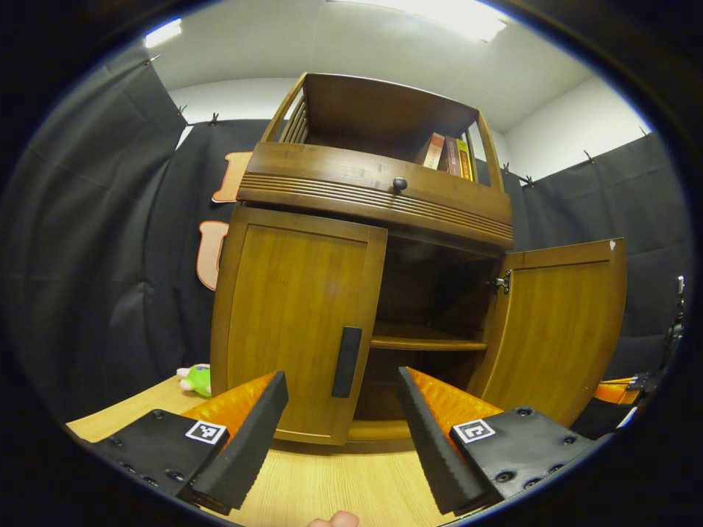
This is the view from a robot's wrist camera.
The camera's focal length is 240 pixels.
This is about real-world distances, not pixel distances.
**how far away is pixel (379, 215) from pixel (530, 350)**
My estimate is 37.9 centimetres.

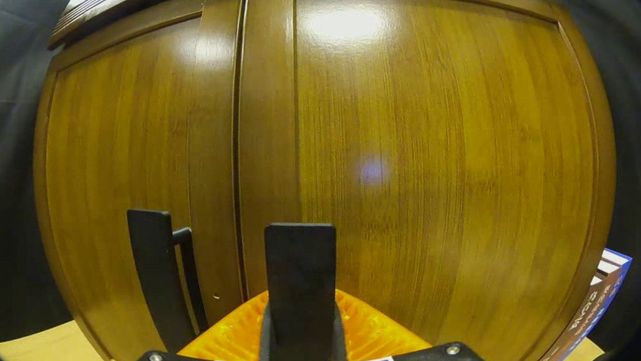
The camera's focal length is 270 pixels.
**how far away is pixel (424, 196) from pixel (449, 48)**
My estimate is 10.7 centimetres.

